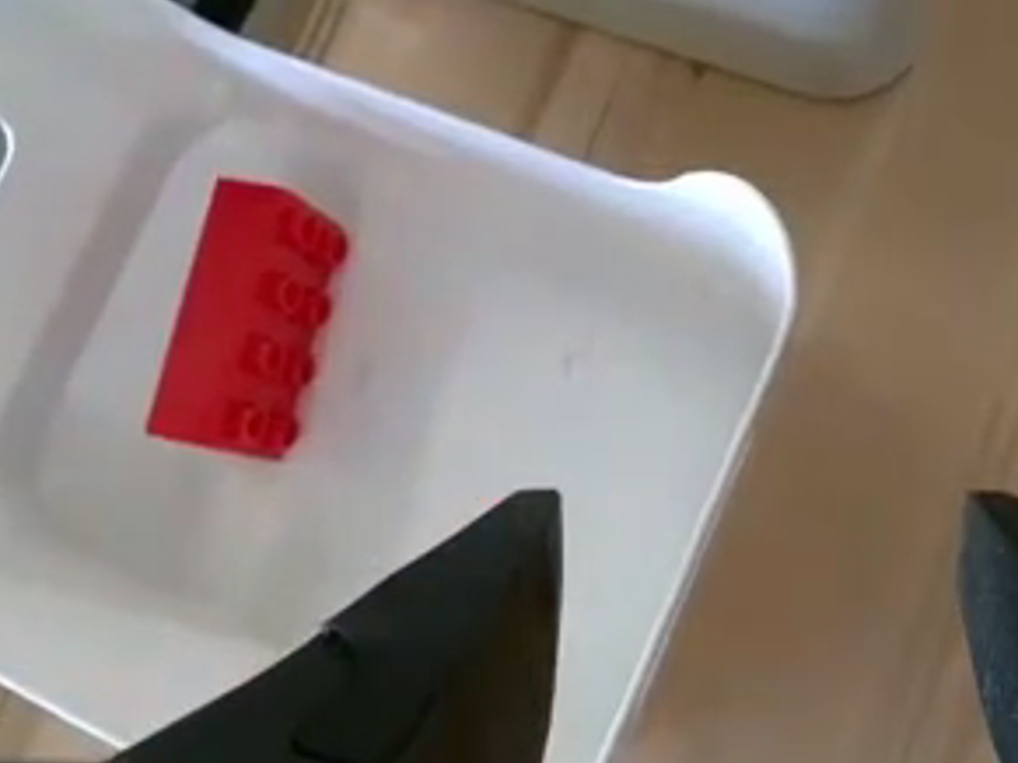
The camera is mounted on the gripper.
Guess how far the red block is from the lens. In cm, please. Reply in plain English.
=> Its depth is about 26.9 centimeters.
How long is it, the red block in cm? Reply in plain English.
=> Approximately 6.3 centimeters.
Ignore everything else; how wide is the red block in cm? Reply in plain English.
=> 3.3 centimeters wide.
